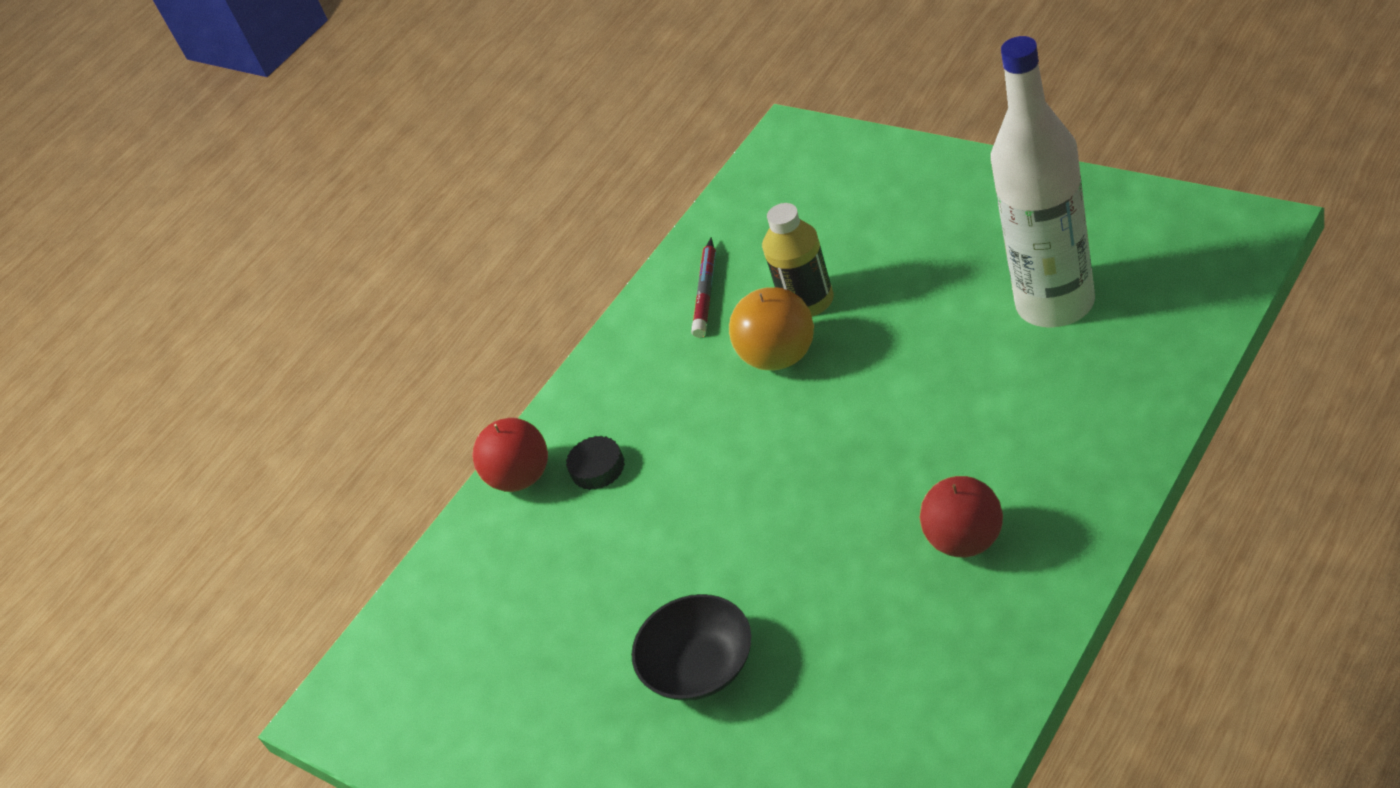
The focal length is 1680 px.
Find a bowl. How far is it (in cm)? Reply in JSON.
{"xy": [691, 647], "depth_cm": 144.7}
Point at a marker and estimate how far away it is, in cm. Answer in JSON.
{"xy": [704, 290], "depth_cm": 173.9}
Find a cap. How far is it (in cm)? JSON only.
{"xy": [595, 462], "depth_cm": 160.8}
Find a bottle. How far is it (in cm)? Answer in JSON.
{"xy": [1040, 199], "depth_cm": 148.4}
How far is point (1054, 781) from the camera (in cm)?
215.7
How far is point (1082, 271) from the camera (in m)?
1.562
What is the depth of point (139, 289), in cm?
340.2
